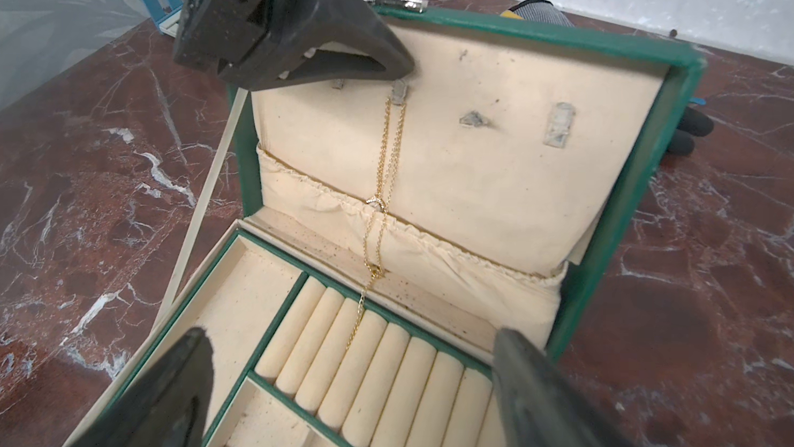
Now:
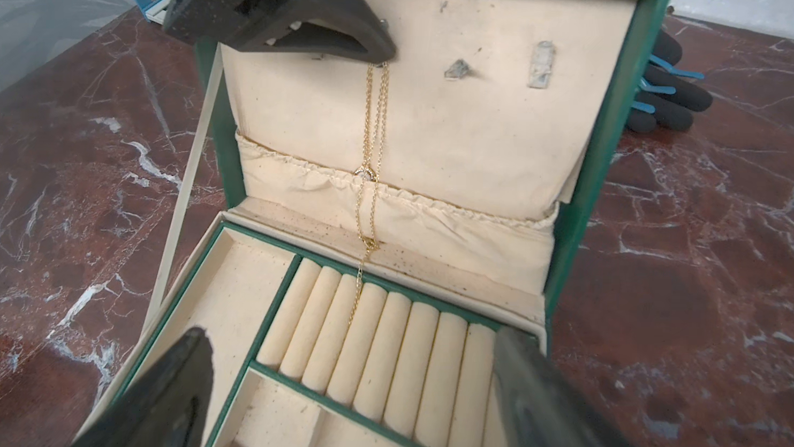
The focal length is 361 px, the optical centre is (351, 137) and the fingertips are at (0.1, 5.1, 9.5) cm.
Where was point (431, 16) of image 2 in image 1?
[450, 63]
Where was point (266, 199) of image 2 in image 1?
[281, 211]
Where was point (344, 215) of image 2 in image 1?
[352, 239]
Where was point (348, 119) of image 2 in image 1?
[364, 149]
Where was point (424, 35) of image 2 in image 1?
[442, 80]
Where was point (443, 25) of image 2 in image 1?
[462, 73]
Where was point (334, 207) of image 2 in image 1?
[344, 231]
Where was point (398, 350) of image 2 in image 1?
[391, 382]
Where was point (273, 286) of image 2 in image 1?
[279, 299]
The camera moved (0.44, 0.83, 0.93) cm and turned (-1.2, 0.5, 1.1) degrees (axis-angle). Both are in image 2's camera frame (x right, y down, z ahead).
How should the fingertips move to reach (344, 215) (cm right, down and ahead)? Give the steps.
Match in image 1: (352, 239)
Lens distortion: small, but non-square pixels can throw off triangulation
Depth ≈ 25.1 cm
Right of the camera ≈ -0.5 cm
Down from the camera ≈ 5.1 cm
From the fingertips = (right, down, depth) - fingertips = (-0.5, 5.1, 25.1) - (0.1, 5.1, 9.5) = (-0.6, 0.0, 15.6) cm
Would the fingertips close on that exact spot? no
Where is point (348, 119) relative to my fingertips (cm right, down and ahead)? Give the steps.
Match in image 1: (364, 149)
Lens distortion: small, but non-square pixels can throw off triangulation
Depth ≈ 22.0 cm
Right of the camera = (x - centre x) · depth / focal length = (348 - 351) · 22.0 / 361 = -0.2 cm
Down from the camera = (y - centre y) · depth / focal length = (119 - 137) · 22.0 / 361 = -1.1 cm
From the fingertips = (right, down, depth) - fingertips = (-0.2, -1.1, 22.0) - (0.1, 5.1, 9.5) = (-0.3, -6.2, 12.5) cm
Would the fingertips close on that exact spot? no
